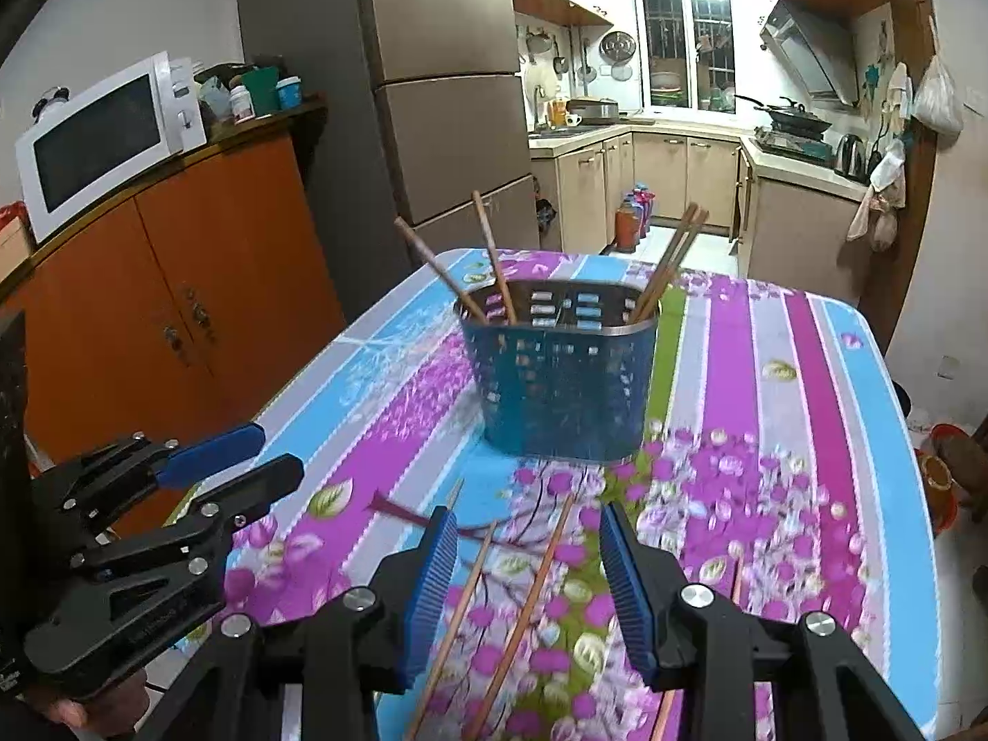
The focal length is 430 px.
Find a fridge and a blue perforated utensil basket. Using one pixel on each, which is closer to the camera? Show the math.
Fridge: pixel (420, 75), depth ≈ 69.8 cm
Blue perforated utensil basket: pixel (562, 378), depth ≈ 31.0 cm
Comparison: 31.0 < 69.8
Answer: blue perforated utensil basket
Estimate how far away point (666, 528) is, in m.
0.32
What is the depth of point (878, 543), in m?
0.27
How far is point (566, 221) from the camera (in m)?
1.78
